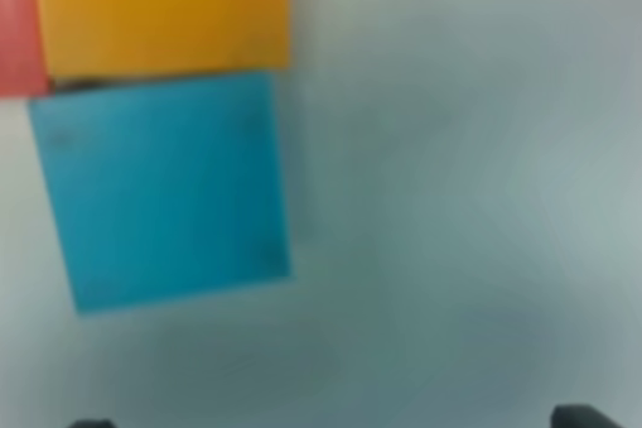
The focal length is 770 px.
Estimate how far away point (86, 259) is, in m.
0.132
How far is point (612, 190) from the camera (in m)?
0.193
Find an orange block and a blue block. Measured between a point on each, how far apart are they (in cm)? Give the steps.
Orange block: at (122, 15), depth ≈ 12.0 cm
Blue block: at (162, 171), depth ≈ 12.9 cm
Gap across the image ≈ 2.3 cm
Depth gap = 12.9 - 12.0 = 0.9 cm
Total distance = √(gap across the image² + depth gap²) = √(2.3² + 0.9²) = 2.5 cm
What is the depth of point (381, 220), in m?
0.184
